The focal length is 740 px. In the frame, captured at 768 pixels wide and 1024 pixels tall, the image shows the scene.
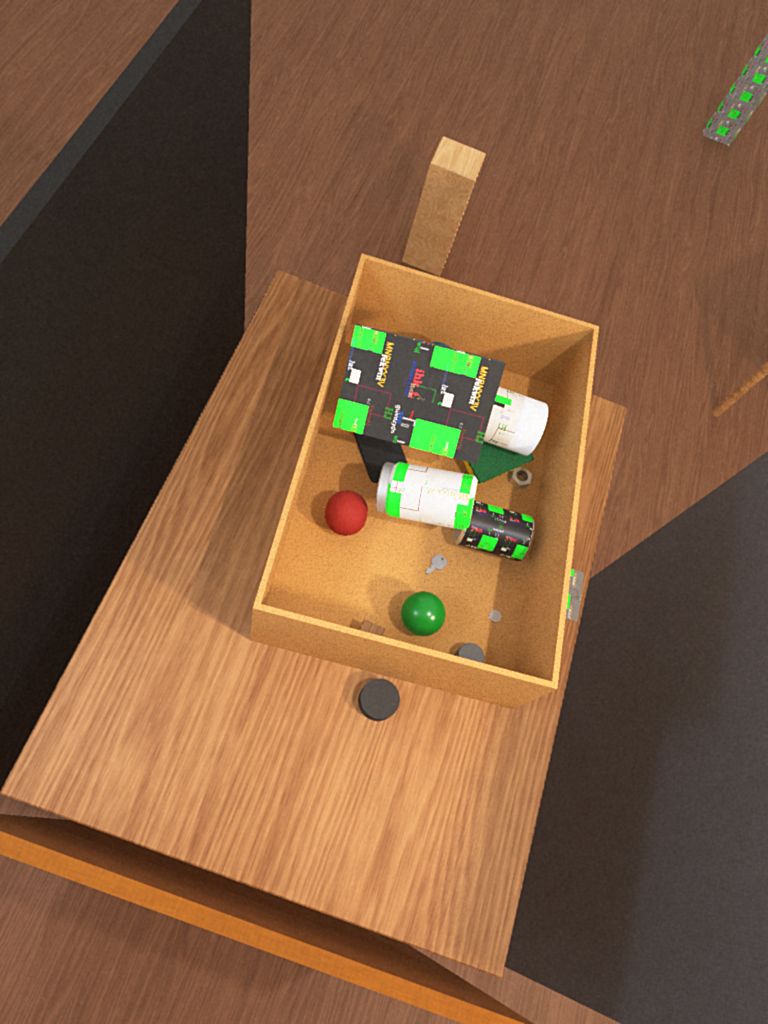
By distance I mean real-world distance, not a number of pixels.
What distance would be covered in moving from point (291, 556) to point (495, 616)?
0.33 metres

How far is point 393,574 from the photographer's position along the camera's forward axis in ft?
3.77

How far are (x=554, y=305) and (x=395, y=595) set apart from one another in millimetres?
1722

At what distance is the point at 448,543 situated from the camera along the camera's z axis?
3.896 feet

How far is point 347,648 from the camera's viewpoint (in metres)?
0.99

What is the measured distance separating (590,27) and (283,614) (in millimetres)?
3331

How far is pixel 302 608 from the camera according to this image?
43.38 inches

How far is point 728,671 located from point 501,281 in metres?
1.69

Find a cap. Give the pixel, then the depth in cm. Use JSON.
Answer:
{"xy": [379, 699], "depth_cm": 105.0}

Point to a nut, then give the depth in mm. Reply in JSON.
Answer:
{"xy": [524, 474], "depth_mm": 1254}

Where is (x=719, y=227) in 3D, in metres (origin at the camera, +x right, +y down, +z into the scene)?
(1.285, -1.090, 2.843)

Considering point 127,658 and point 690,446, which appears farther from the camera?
point 690,446

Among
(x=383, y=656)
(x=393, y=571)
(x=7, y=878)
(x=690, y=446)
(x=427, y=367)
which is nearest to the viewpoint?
(x=383, y=656)

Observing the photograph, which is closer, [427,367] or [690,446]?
[427,367]

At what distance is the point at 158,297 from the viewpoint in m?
1.01

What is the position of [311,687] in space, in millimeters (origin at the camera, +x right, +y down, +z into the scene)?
(-104, 251, 1062)

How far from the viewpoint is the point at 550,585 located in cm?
106.3

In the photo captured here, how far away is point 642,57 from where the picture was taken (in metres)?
3.18

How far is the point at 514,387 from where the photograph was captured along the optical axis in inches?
52.48
